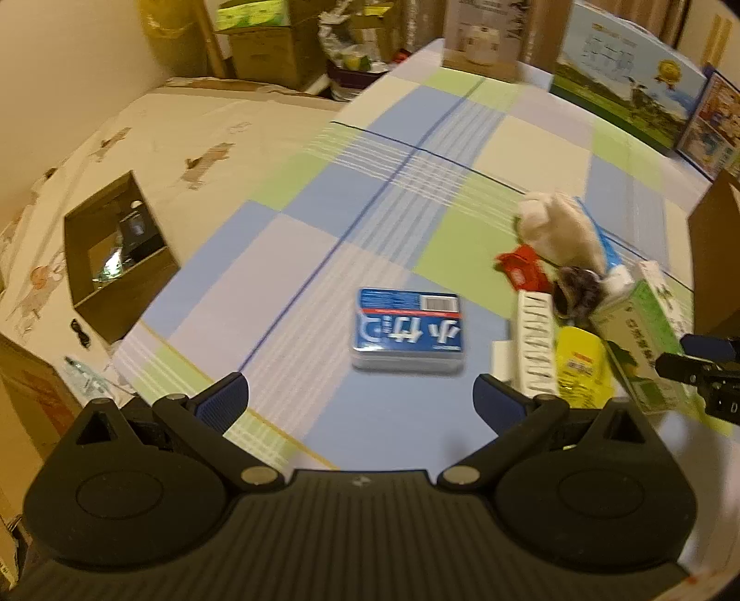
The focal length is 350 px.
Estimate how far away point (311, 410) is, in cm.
24.3
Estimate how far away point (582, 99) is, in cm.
46.5
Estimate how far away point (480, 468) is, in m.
0.062
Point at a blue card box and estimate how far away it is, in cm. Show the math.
Location: (407, 331)
Edge pixels: (353, 328), (464, 334)
Size in the image = sqrt((464 - 353)**2 + (334 - 328)**2) = 111 px
Actual size ~ 7.9 cm
Distance from the camera = focal length * actual size / size in the image = 350 * 7.9 / 111 = 24.9 cm
